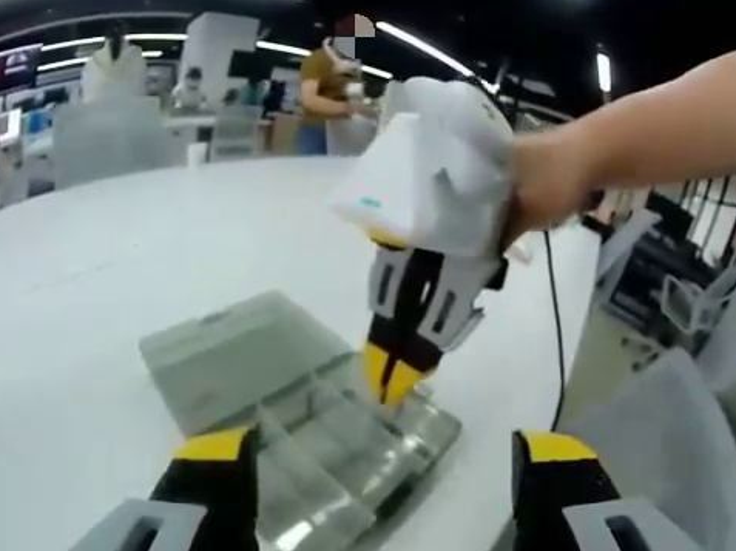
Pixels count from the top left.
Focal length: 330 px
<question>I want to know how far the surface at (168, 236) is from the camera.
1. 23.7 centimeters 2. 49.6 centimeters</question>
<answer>2. 49.6 centimeters</answer>
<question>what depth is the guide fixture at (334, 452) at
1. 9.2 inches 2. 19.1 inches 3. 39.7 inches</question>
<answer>1. 9.2 inches</answer>
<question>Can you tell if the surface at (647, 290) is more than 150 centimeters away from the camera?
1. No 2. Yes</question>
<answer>2. Yes</answer>
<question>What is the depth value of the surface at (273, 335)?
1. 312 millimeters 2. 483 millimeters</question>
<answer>1. 312 millimeters</answer>
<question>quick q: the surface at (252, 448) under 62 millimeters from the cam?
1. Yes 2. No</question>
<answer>2. No</answer>
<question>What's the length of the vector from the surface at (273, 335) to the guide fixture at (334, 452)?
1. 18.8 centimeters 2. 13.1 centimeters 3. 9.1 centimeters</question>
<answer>2. 13.1 centimeters</answer>
